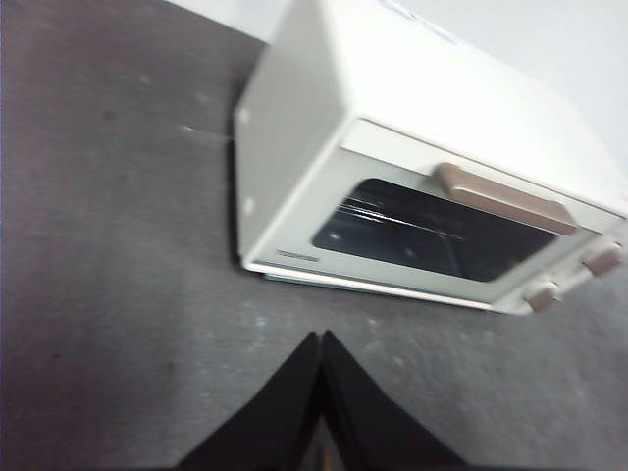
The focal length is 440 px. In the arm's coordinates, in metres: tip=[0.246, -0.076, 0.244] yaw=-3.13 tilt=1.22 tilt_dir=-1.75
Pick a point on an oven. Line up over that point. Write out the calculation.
Oven: at (412, 187)
Where the gripper would land: below the picture
Offset right in the picture ≈ 0.098 m
Offset up in the picture ≈ 0.191 m
Picture right, in the arm's axes = (cos(yaw), sin(yaw)) = (cos(-3.13), sin(-3.13)) = (-1.000, -0.012)
Picture up, in the arm's axes = (-sin(yaw), cos(yaw)) = (0.012, -1.000)
Move = offset right · picture right + offset up · picture up = 0.098 · (-1.000, -0.012) + 0.191 · (0.012, -1.000) = (-0.096, -0.192) m
New position = tip + move = (0.246, -0.076) + (-0.096, -0.192) = (0.150, -0.268) m
Distance to move = √((-0.096)² + (-0.192)²) = 0.215 m
Already lined up (within 0.02 m)? 0.215 ≥ 0.02, so no
